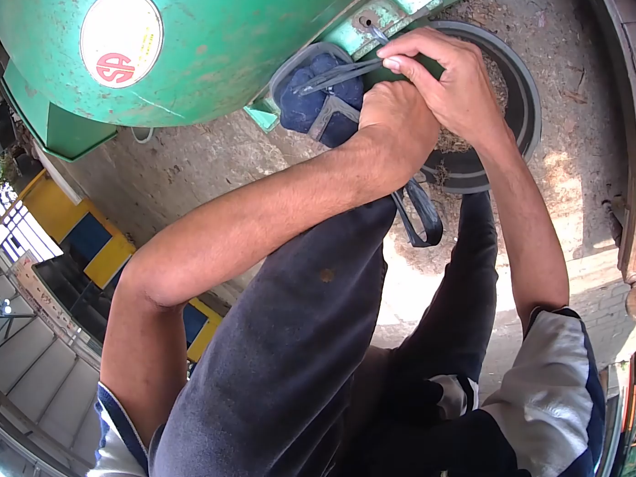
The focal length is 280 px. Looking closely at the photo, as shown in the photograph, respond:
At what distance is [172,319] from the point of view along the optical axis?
0.214 m

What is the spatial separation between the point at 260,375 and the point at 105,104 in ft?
0.793

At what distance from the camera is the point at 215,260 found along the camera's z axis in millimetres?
213

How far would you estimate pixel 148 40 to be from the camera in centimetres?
12.3

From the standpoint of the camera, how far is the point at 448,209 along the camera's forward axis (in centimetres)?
119.2

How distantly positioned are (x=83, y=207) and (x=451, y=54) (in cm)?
576.6

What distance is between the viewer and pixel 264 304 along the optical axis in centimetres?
17.4

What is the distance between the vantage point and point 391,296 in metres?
1.921

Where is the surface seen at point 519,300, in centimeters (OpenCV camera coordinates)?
(26.7, 8.1, 29.1)

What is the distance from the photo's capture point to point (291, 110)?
10.94 inches

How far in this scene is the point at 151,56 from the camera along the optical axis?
137 millimetres

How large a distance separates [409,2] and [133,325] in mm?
374

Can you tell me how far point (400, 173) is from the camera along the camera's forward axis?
22.9 centimetres

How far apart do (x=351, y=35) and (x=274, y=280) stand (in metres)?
0.243

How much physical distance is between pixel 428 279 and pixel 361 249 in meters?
1.613

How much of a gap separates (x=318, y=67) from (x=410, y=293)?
70.37 inches

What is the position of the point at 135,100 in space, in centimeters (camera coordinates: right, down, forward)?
(-14.9, -11.5, 17.5)

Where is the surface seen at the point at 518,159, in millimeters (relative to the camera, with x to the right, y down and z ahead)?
(205, -78, 222)
